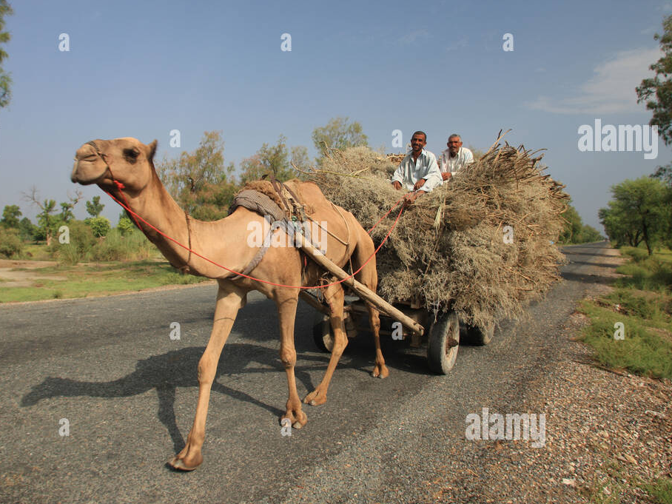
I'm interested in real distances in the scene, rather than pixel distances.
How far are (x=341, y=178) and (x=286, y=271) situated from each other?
8.80ft

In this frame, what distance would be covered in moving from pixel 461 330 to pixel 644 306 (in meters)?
7.10

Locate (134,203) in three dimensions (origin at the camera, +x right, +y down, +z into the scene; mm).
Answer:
(-1198, -286, 2428)

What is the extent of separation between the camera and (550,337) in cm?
834

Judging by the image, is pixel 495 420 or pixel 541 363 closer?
pixel 495 420

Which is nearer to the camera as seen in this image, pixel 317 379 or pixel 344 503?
pixel 344 503

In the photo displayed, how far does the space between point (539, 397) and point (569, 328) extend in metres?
4.61

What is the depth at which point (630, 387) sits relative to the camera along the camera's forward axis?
19.0 feet

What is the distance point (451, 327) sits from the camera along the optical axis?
571 centimetres

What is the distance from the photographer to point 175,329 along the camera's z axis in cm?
692

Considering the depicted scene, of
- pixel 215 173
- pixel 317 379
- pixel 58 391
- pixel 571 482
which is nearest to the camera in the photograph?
pixel 571 482

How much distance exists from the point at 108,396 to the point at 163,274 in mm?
15028

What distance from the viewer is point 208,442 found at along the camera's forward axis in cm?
353

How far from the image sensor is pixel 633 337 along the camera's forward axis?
325 inches

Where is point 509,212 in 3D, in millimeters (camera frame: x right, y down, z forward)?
(2084, -480, 5551)

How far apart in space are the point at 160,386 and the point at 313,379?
184 centimetres

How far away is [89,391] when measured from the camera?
4.39m

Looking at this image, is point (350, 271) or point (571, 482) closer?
point (571, 482)

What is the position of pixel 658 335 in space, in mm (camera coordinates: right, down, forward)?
(6049, 1607, 8852)

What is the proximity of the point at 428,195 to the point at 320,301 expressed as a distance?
1907mm

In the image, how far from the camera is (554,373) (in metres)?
6.09

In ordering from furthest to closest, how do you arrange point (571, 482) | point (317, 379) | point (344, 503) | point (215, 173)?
1. point (215, 173)
2. point (317, 379)
3. point (571, 482)
4. point (344, 503)

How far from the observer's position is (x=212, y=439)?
11.8ft
